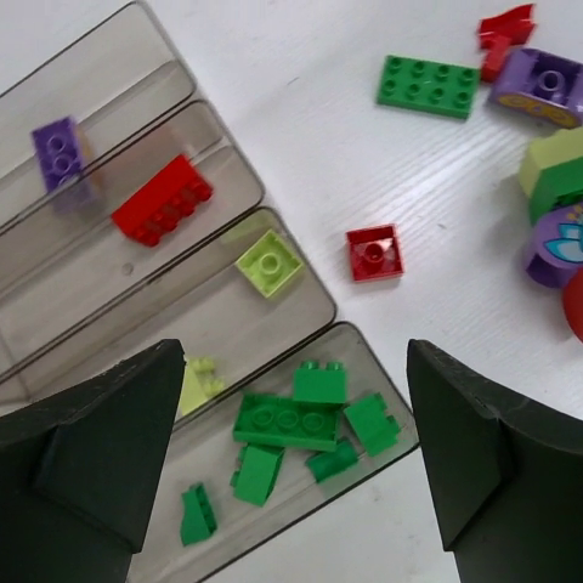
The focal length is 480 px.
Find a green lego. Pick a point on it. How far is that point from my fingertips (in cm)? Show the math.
Where the fingertips would meet: at (290, 350), depth ≈ 14.9 cm
Green lego: at (420, 85), depth ≈ 31.5 cm
Forward = object depth - fingertip depth = 31.5 - 14.9 = 16.6 cm
Right of the fingertips ≈ 8.0 cm
Down from the fingertips ≈ -15.8 cm
Distance = √(forward² + right² + down²) = √(16.6² + 8.0² + (-15.8)²) = 24.3 cm
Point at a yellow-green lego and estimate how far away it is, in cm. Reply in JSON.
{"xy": [564, 146], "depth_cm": 27.1}
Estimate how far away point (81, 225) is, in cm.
34.2
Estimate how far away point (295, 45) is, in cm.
33.9
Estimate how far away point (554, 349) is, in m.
0.296
